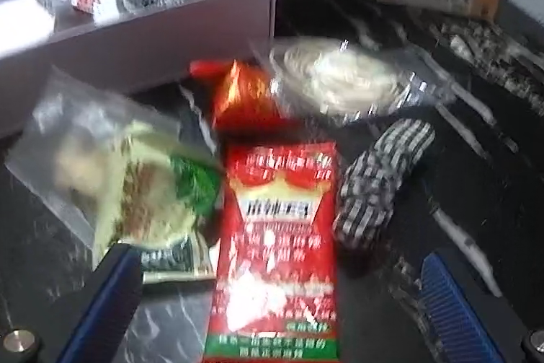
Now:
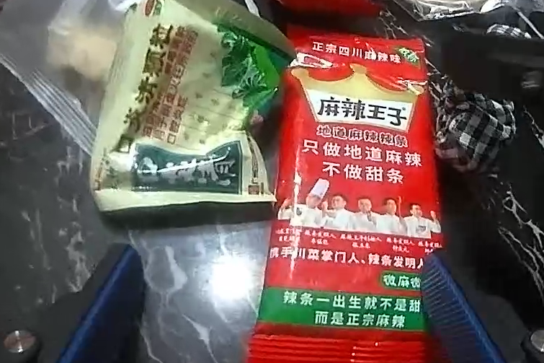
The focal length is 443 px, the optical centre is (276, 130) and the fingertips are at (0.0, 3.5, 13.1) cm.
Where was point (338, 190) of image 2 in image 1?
[257, 267]
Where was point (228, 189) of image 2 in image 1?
[184, 270]
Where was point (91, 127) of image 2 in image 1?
[91, 230]
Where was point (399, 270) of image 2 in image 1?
[298, 320]
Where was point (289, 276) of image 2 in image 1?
[223, 325]
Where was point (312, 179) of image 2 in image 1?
[239, 260]
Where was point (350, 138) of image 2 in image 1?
[268, 230]
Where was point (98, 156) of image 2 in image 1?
[96, 251]
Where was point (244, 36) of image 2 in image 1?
[190, 163]
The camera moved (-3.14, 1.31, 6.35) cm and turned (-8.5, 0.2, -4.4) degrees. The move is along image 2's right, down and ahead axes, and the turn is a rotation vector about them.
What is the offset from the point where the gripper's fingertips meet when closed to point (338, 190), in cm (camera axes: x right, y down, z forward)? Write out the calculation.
Match in image 1: (257, 267)
Lens distortion: small
With the camera's turn undone = (257, 267) rotated by (8.5, -0.2, 4.4) degrees = (248, 196)
Shift in x = 248 - 338 = -90 px
Pixels from centre = 248 - 276 = -28 px
Depth = (focal length * move right - pixels from centre * move ahead) / shift = (443 * (-3.14) - (-28) * 6.35) / (-90) = (-1391.02 - (-177.8)) / (-90) = -1213.22 / (-90) = 13.5 cm
Right of the camera = (x - centre x) * depth / focal length = (338 - 276) * 13.5 / 443 = 1.9 cm
Down from the camera = (y - centre y) * depth / focal length = (190 - 130) * 13.5 / 443 = 1.8 cm
Offset = (right, down, depth) - fingertips = (1.9, 1.8, 13.5) - (0.0, 3.5, 13.1) = (1.9, -1.7, 0.4) cm
Is that point where the fingertips would close? maybe
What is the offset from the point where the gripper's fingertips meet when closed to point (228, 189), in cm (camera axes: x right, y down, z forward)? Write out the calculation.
Match in image 1: (184, 270)
Lens distortion: too large to triangulate
Depth by eye: about 13.3 cm
Right of the camera = (x - centre x) * depth / focal length = (228 - 276) * 13.3 / 443 = -1.4 cm
Down from the camera = (y - centre y) * depth / focal length = (189 - 130) * 13.3 / 443 = 1.8 cm
Offset = (right, down, depth) - fingertips = (-1.4, 1.8, 13.3) - (0.0, 3.5, 13.1) = (-1.4, -1.7, 0.2) cm
Is that point where the fingertips would close? maybe
